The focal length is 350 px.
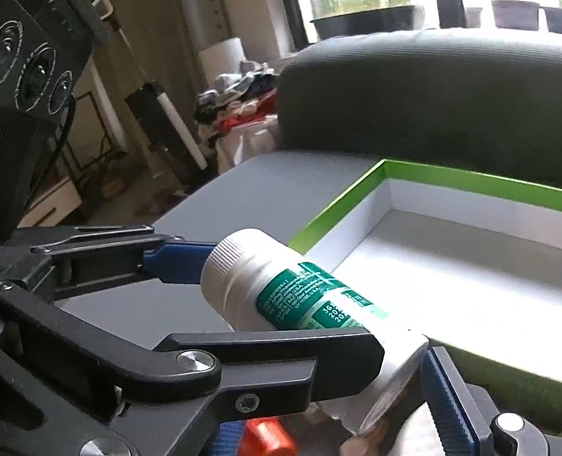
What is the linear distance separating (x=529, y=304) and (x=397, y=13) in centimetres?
124.6

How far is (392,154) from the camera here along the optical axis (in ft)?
1.933

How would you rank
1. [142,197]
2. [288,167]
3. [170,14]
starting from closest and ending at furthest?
[288,167] < [170,14] < [142,197]

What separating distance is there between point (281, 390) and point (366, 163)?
52.5 cm

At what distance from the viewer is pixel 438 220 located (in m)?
0.368

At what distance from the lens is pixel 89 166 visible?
2186 mm

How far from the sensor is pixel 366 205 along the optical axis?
1.219 ft

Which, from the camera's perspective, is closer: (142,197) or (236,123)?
(236,123)

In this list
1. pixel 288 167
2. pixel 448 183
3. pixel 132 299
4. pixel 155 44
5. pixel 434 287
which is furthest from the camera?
pixel 155 44

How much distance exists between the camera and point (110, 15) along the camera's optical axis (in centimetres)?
108.3

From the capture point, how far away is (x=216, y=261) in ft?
0.421

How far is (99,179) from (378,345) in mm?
2552

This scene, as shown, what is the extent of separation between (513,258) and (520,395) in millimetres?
179

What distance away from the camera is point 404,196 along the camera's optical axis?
390 millimetres

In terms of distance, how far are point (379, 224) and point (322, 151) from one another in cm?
28.5

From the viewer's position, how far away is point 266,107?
83.0cm

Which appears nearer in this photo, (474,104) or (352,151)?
(474,104)

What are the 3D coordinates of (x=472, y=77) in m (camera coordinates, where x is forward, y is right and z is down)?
(0.452, 0.284, -0.244)

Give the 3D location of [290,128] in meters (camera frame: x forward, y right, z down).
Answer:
(0.743, 0.016, -0.215)

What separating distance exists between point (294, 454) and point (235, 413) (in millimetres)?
166

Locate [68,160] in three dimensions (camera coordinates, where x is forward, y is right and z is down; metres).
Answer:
(2.096, -1.495, -0.492)

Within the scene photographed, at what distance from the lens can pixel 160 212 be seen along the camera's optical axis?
1802 millimetres

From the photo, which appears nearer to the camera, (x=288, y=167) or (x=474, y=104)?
(x=474, y=104)
